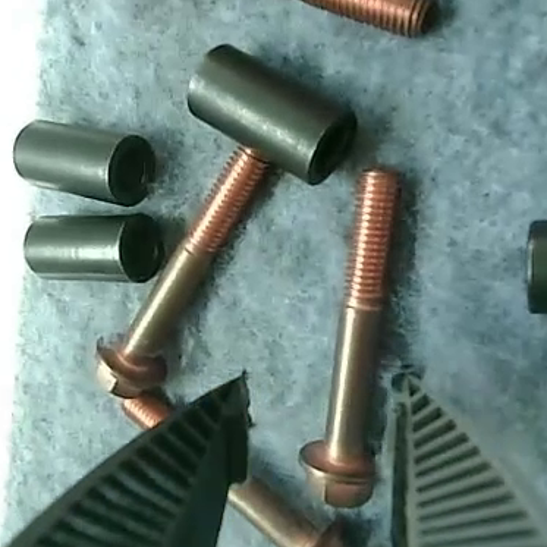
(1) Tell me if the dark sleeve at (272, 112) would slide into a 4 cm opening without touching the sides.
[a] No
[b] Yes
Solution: [b] Yes
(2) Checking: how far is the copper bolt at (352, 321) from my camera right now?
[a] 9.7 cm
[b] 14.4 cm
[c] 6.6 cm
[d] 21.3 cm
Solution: [b] 14.4 cm
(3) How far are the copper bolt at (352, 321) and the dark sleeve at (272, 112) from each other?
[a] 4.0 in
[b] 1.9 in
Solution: [b] 1.9 in
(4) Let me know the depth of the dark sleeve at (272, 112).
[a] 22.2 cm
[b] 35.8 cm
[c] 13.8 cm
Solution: [c] 13.8 cm
